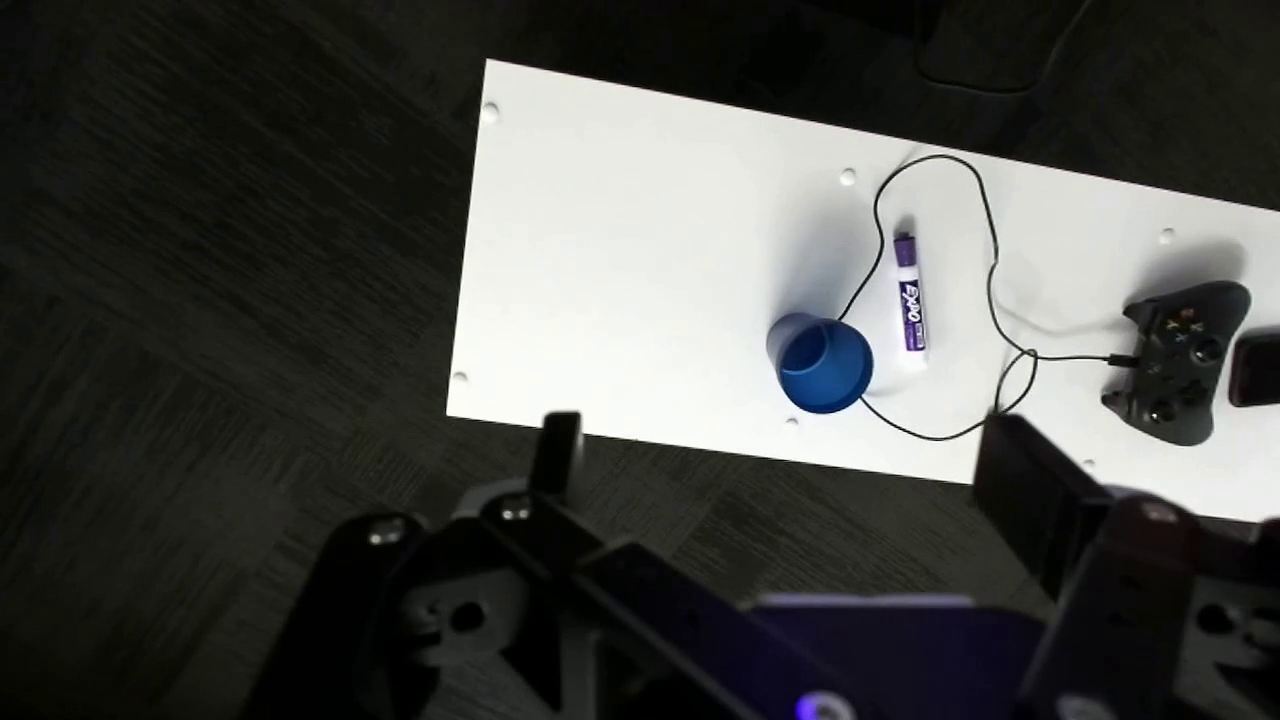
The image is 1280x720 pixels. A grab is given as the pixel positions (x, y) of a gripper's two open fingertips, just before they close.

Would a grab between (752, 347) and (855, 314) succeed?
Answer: Yes

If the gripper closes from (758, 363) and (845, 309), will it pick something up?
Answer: Yes

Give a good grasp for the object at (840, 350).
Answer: [[781, 401], [852, 317]]

